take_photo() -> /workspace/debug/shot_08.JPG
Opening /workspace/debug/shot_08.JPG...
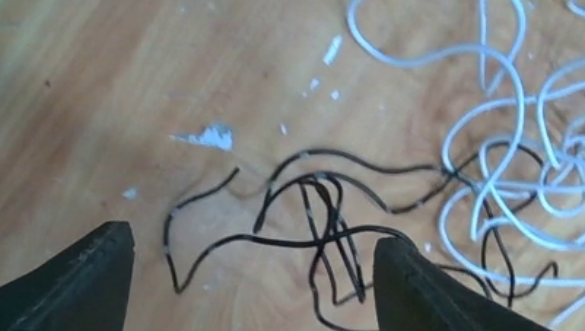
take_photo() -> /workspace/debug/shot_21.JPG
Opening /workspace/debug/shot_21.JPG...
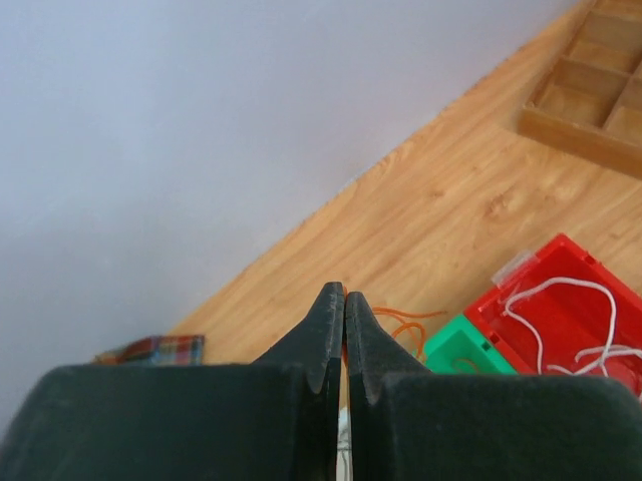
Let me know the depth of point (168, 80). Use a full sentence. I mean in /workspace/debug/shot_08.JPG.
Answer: The picture puts point (168, 80) at a depth of 168 millimeters.
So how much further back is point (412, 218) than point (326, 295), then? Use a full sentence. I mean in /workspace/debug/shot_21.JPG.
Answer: Point (412, 218) is more remote from the camera than point (326, 295) by 376 millimeters.
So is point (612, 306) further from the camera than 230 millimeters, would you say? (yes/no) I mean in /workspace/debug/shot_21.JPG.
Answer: Yes
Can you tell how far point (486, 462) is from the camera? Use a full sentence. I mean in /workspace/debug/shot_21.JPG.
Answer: From where the picture was taken, point (486, 462) is about 30 millimeters away.
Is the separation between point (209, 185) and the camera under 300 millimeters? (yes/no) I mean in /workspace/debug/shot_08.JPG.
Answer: Yes
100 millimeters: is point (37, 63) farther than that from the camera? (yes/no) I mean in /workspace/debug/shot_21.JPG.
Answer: Yes
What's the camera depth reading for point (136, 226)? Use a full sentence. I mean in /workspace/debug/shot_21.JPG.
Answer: From the lens, point (136, 226) is about 400 millimeters away.
